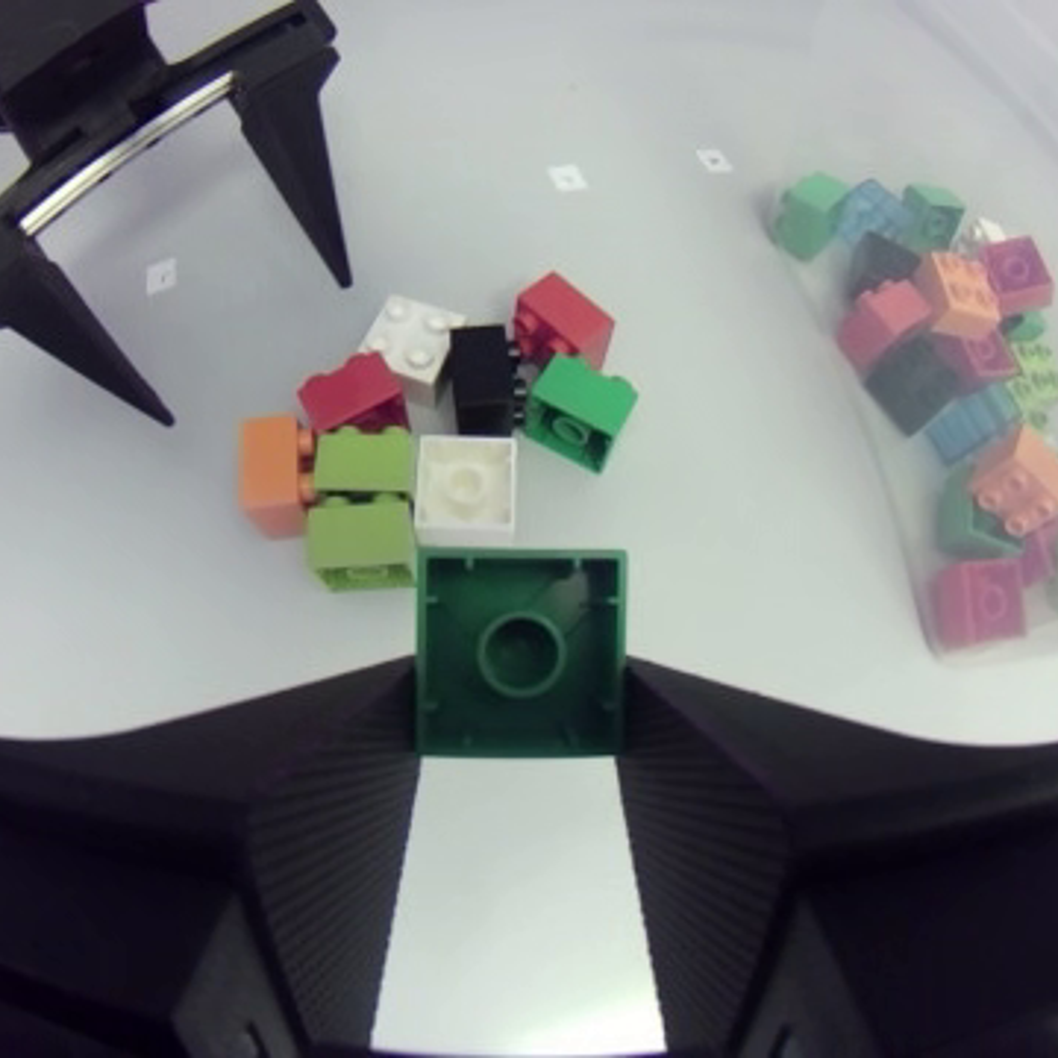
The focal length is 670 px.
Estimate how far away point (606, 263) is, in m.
0.279
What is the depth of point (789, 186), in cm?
26.8
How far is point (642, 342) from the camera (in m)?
0.264
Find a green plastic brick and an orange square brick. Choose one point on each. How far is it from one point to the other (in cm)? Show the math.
Green plastic brick: pixel (518, 606), depth ≈ 10.5 cm
Orange square brick: pixel (1021, 483), depth ≈ 16.5 cm
Gap across the image ≈ 15.4 cm
Depth gap = 16.5 - 10.5 = 6.0 cm
Total distance = sqrt(gap across the image^2 + depth gap^2) = sqrt(15.4^2 + 6.0^2) = 16.5 cm
